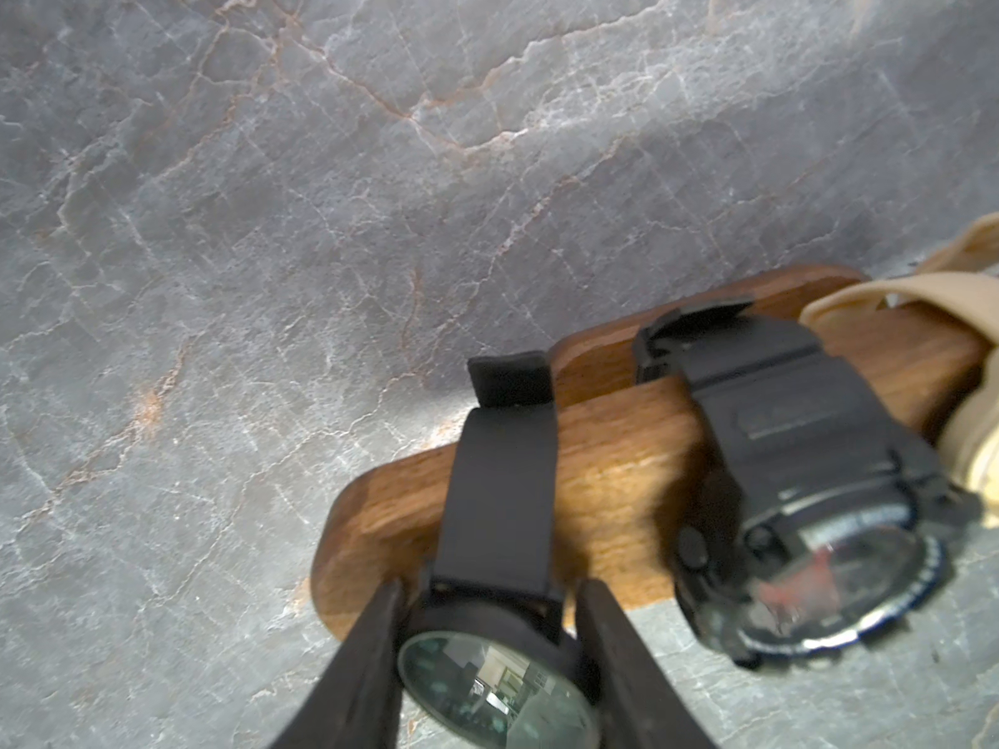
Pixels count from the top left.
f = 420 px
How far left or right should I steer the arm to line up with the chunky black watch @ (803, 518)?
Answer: right: 5cm
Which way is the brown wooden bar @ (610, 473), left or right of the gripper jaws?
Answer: right
